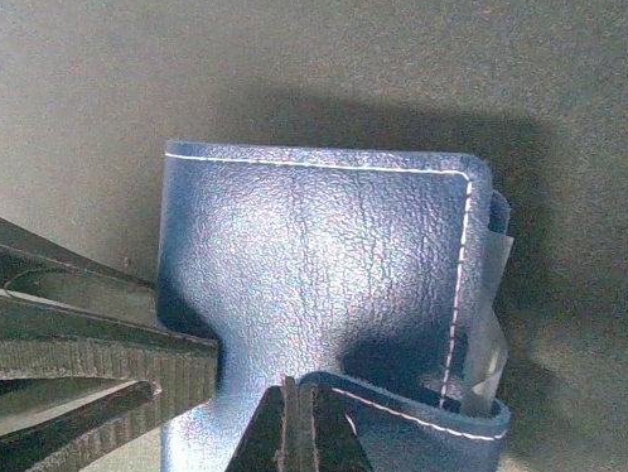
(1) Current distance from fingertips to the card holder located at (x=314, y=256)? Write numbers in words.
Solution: Thirty millimetres.
